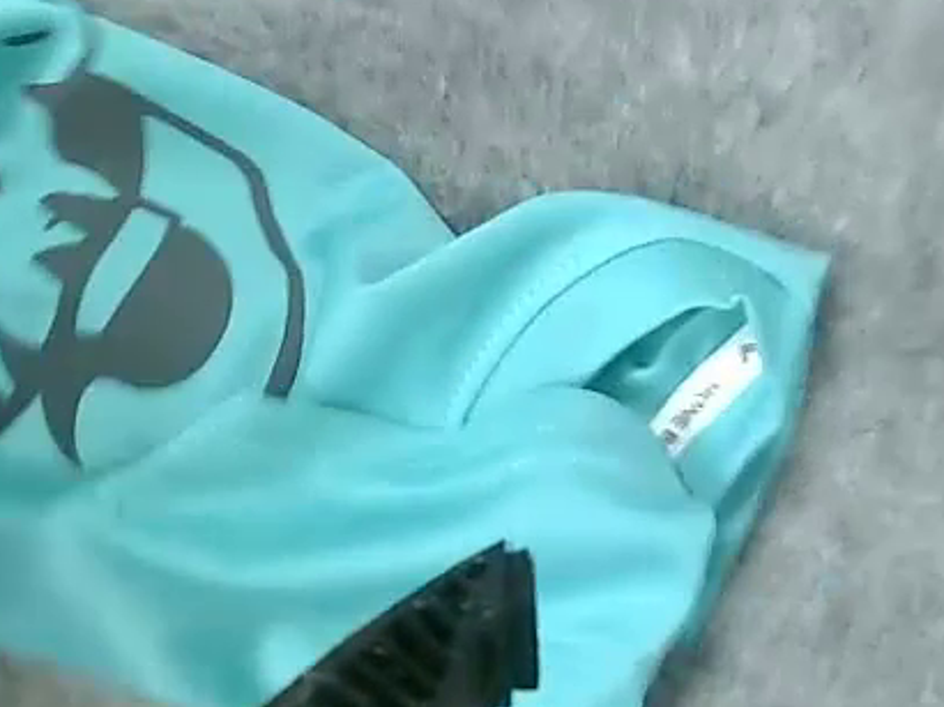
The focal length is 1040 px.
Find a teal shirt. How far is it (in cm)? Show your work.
Location: (337, 468)
Endpoints: (110, 678), (345, 134)
Size in the image = √((345 − 110)² + (678 − 134)²) = 593 px
Real size ≈ 13.7 cm
Distance from the camera = focal length × real size ÷ size in the image = 1040 × 13.7 ÷ 593 = 24.0 cm
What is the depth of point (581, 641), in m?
0.246
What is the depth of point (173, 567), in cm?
24.3
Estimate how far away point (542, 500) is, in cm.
23.5
